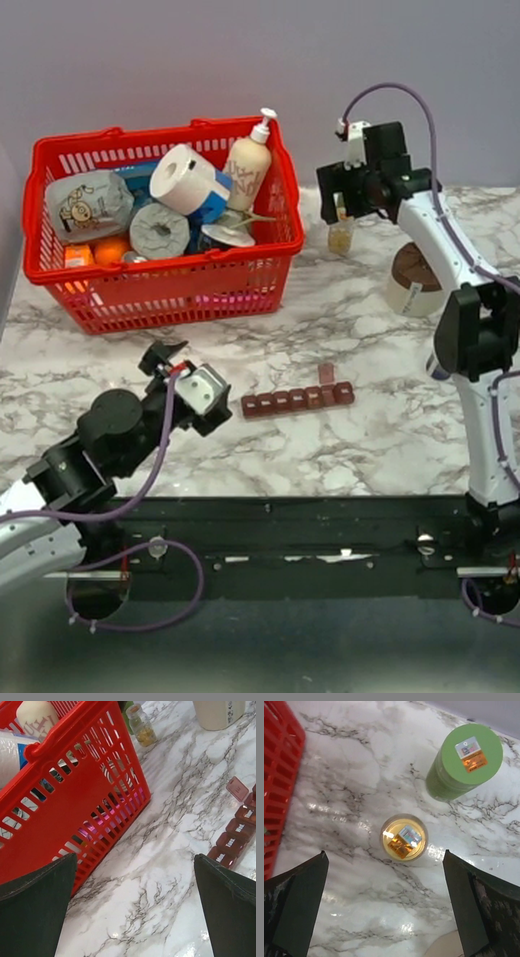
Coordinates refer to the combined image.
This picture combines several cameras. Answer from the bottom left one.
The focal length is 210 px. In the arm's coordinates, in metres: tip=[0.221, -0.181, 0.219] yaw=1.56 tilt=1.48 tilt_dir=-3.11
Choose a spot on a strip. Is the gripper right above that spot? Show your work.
Strip: at (244, 826)
Spot straight below the gripper: (194, 916)
Offset right in the picture ~ 0.098 m
Offset up in the picture ~ 0.117 m
Picture right, in the arm's axes = (cos(yaw), sin(yaw)) = (cos(1.56), sin(1.56)) = (0.011, 1.000)
Picture up, in the arm's axes = (-sin(yaw), cos(yaw)) = (-1.000, 0.011)
Move = offset right * picture right + offset up * picture up = 0.098 * (0.011, 1.000) + 0.117 * (-1.000, 0.011) = (-0.116, 0.099) m
Goal = tip + move = (0.221, -0.181) + (-0.116, 0.099) = (0.105, -0.082) m
Length of the move = sqrt((-0.116)**2 + 0.099**2) = 0.153 m
Lined up (within 0.02 m)? 0.153 >= 0.02, so no
